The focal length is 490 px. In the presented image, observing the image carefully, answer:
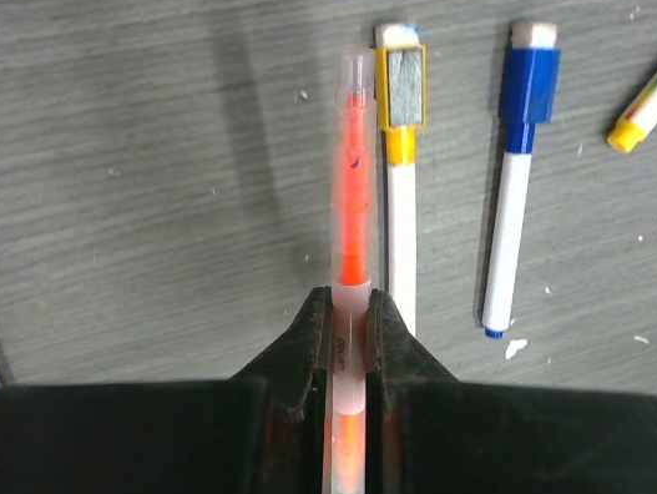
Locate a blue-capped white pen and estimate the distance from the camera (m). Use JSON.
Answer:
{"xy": [509, 231], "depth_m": 0.169}

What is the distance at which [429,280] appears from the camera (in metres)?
0.179

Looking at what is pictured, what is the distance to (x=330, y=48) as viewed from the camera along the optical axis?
146 mm

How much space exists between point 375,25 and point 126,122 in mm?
79

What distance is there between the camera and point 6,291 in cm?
15.2

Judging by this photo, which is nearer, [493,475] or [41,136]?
[493,475]

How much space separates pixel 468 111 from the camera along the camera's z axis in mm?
160

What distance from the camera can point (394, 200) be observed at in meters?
0.159

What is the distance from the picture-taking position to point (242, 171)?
153mm

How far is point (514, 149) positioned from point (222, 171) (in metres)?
0.095

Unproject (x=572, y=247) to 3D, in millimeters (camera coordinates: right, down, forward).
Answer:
(96, 0, 186)

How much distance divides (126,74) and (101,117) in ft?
0.047

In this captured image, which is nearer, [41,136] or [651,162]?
[41,136]

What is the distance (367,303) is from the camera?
126 mm

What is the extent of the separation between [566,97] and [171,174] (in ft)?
0.441

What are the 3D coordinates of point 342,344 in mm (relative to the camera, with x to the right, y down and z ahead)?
(4, 25, 125)

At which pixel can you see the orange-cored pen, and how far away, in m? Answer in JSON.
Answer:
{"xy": [353, 155], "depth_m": 0.119}

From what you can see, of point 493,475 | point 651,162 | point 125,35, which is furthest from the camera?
point 651,162

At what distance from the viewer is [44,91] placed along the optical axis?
136 millimetres

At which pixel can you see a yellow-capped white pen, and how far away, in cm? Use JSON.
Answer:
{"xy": [400, 231], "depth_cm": 16.2}
